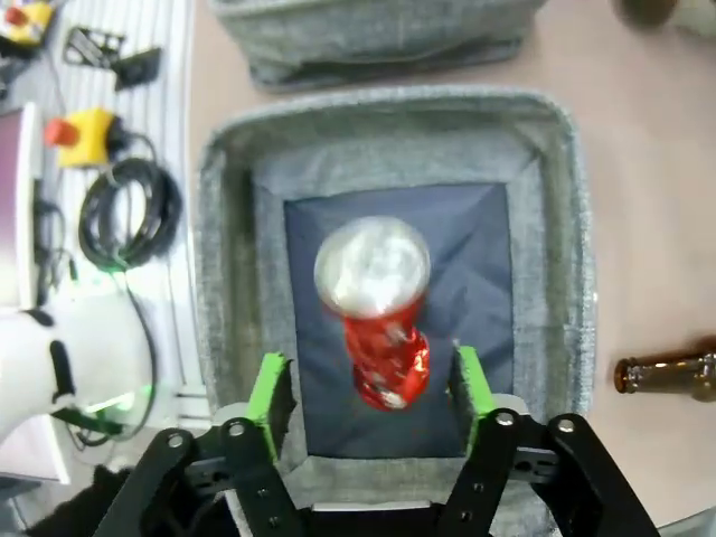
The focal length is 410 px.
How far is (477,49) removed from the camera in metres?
0.247

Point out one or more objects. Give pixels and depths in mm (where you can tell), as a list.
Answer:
- basket [223, 280]: 241 mm
- red can [379, 313]
- brown bottle [665, 375]: 228 mm
- table [648, 201]: 256 mm

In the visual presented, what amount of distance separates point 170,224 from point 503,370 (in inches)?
15.76

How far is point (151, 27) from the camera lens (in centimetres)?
46.7

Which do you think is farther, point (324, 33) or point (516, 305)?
point (516, 305)

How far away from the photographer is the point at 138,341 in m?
0.439

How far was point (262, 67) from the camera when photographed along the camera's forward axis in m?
0.263

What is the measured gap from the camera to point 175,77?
0.463 meters

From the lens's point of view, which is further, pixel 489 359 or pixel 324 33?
pixel 489 359

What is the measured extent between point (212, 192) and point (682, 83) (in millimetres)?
389

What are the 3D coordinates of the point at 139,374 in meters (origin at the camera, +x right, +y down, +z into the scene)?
(-0.273, 0.121, 0.447)

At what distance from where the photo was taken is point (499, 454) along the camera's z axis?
9.1cm

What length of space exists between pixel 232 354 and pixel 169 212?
0.284 metres

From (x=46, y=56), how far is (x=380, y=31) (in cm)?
70.2

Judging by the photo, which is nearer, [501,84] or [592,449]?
[592,449]

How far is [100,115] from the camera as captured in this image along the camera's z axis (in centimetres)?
43.0

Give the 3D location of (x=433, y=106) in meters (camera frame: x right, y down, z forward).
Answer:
(0.042, -0.095, 0.212)

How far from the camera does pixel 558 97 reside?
0.266 meters
